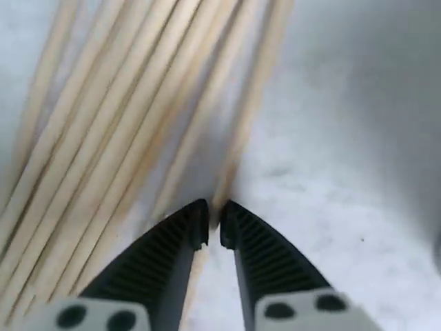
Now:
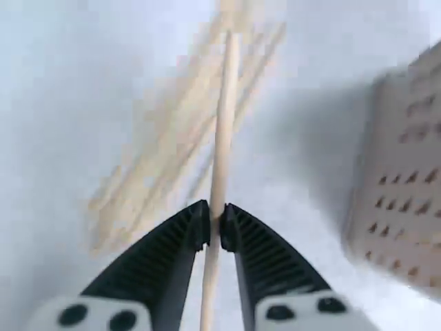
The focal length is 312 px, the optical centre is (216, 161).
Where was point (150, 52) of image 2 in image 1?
out of view
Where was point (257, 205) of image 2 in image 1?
[289, 221]
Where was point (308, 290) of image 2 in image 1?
on the gripper
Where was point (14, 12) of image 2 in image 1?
out of view
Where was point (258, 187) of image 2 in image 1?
[289, 190]
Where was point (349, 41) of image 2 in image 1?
out of view
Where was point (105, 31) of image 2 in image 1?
out of view
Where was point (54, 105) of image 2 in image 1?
out of view
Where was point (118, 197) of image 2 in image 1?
[42, 232]
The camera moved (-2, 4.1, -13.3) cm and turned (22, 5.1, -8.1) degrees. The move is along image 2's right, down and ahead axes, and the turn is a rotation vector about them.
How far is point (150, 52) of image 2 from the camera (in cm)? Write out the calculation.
In image 1: out of view, so can't triangulate
Estimated depth ≈ 25.7 cm
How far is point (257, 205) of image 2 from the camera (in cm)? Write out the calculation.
In image 1: (289, 221)
Lens distortion: small
Corrected for the turn = (289, 221) rotated by (-22, -5.1, 8.1) degrees = (250, 370)
Parallax in y = 370 - 205 = 165 px
Pixels from centre = 370 - 161 = 209 px
Depth = (focal length × move down - pixels from centre × move ahead) / parallax = (312 × 4.1 - 209 × (-13.3)) / 165 = (1279.2 - (-2779.7)) / 165 = 4058.9 / 165 = 24.6 cm
